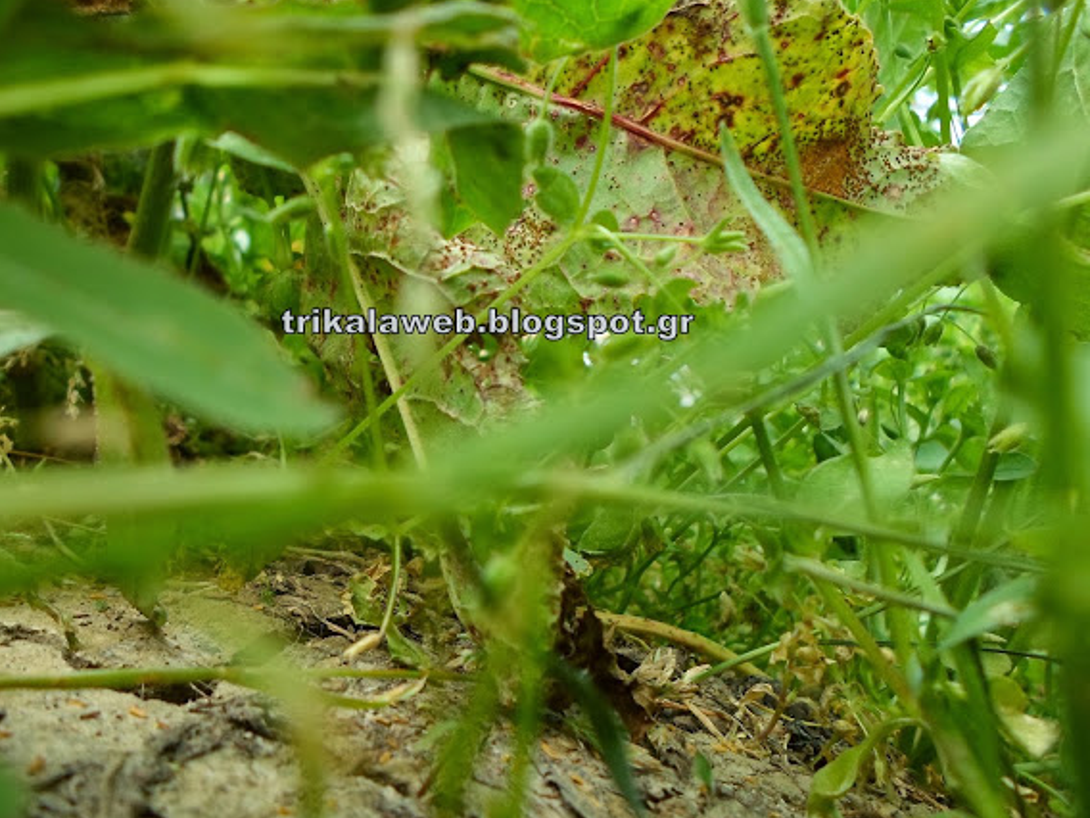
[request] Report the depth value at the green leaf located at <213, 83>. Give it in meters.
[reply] 0.130 m
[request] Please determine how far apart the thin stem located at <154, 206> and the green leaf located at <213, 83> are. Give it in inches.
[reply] 2.4 in
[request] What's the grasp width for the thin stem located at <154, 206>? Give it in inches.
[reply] 0.2 in
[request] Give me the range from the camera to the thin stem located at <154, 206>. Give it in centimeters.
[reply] 18.8 cm
